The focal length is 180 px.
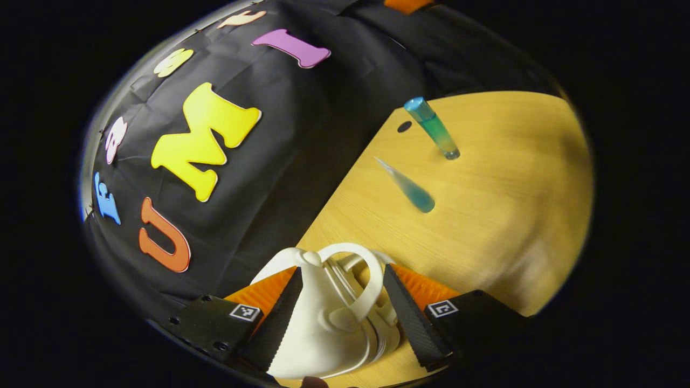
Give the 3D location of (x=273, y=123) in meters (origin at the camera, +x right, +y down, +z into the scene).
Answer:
(-0.198, -0.231, 0.409)

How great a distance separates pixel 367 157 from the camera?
0.50 meters

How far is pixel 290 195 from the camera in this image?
483 mm

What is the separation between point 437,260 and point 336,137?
0.45 m

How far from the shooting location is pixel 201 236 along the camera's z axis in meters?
0.40

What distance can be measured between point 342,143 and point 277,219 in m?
0.33

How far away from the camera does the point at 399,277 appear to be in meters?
0.11

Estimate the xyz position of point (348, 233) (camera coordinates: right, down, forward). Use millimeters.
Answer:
(9, 90, 357)

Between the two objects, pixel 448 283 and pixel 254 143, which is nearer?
pixel 448 283

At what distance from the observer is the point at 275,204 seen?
1.550ft

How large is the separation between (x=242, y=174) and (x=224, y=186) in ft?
0.23

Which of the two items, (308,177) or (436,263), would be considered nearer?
(436,263)

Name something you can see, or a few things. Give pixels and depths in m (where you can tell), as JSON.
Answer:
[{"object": "closed white suitcase", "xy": [329, 328]}, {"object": "tabletop", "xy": [501, 215]}, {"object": "handle", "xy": [361, 275]}, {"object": "tapered tube", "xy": [405, 186], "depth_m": 0.202}]

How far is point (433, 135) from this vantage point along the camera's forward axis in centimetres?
21.5

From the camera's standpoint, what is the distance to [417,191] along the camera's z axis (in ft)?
0.68

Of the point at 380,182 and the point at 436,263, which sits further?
the point at 380,182

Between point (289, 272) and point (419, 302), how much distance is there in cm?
10.2

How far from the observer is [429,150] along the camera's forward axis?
308 millimetres
